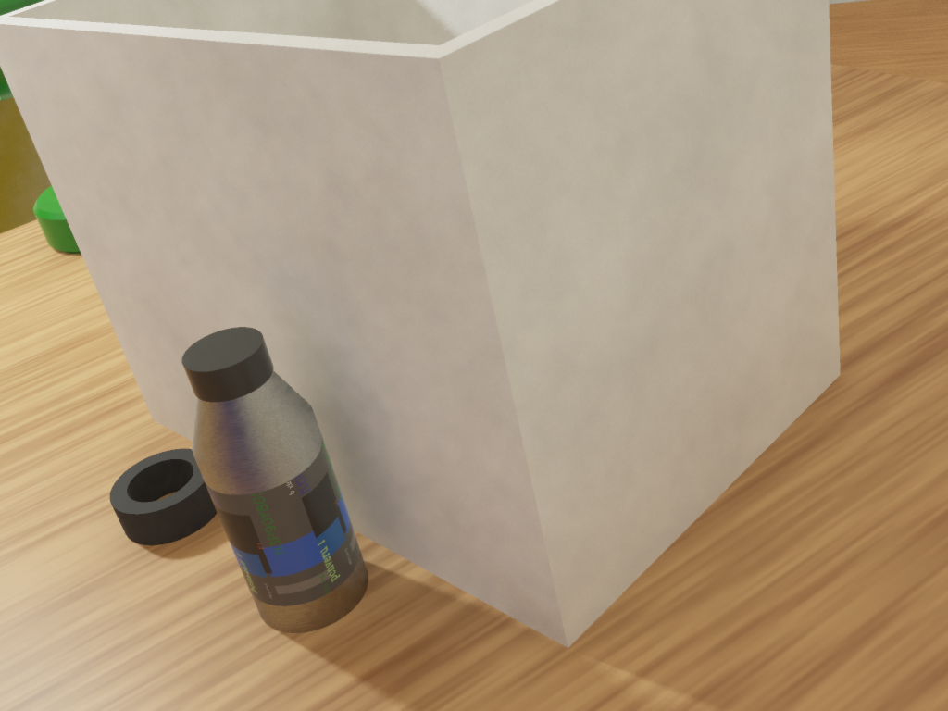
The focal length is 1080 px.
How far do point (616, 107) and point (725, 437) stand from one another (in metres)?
0.161

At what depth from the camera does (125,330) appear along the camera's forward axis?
553 millimetres

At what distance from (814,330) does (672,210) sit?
0.133 metres

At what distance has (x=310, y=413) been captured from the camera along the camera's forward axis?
0.405 meters

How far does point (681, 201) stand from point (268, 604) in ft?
0.724

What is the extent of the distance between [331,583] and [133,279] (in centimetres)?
18.6

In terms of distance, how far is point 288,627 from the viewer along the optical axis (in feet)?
1.404

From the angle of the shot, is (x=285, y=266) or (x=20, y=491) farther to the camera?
(x=20, y=491)

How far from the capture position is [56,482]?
1.834 ft

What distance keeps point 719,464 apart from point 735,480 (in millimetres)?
18

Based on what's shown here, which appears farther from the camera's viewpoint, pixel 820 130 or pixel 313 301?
pixel 820 130

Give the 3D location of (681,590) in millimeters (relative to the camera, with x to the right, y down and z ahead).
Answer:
(78, 89, 407)

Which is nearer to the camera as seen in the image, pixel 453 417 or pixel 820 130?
pixel 453 417

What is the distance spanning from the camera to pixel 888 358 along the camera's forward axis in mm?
506

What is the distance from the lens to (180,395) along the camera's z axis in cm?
54.5

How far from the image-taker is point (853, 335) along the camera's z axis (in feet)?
1.731

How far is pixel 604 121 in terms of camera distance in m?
0.337

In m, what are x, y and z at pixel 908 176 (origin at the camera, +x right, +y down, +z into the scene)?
(0.267, -0.110, 0.662)

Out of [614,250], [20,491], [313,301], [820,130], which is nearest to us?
[614,250]

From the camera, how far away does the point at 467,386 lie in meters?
0.353

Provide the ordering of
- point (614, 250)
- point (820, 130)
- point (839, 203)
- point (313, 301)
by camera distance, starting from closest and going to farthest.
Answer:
1. point (614, 250)
2. point (313, 301)
3. point (820, 130)
4. point (839, 203)

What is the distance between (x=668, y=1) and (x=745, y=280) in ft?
0.399

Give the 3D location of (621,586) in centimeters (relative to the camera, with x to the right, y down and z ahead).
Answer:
(5.6, 8.8, 41.0)
